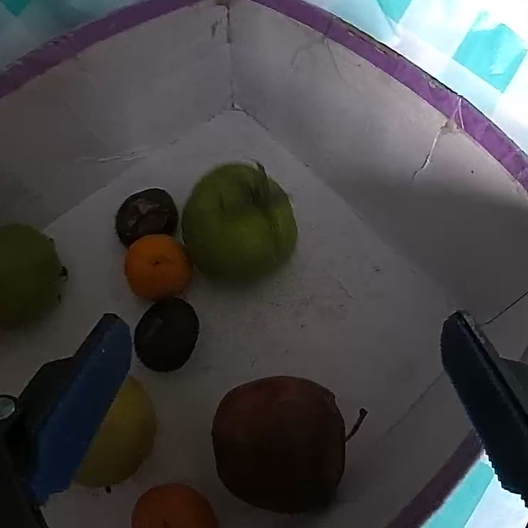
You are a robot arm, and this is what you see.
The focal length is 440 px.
A mislabeled point sits on the large dark brown fruit at pixel (278, 428) although it was supposed to mark the orange fruit at pixel (172, 518). Is the mistake an offset to the left or right?
Answer: right
In the camera view, does sliding the orange fruit at pixel (172, 518) toward the large dark brown fruit at pixel (278, 428) mean moving it left or right?
Answer: right
